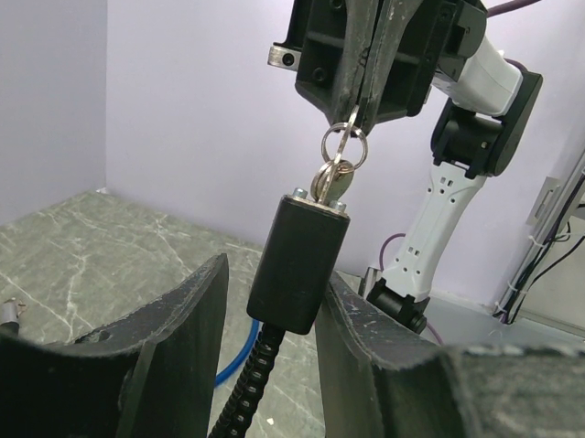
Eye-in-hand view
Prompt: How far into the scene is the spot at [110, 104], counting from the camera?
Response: around 94.4 centimetres

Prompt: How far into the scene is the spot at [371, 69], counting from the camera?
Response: around 12.1 centimetres

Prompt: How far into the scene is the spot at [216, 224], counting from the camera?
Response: around 98.8 centimetres

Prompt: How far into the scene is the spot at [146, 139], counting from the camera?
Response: around 95.2 centimetres

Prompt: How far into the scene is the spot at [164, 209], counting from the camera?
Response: around 101.3 centimetres

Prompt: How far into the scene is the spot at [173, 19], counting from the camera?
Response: around 83.0 centimetres

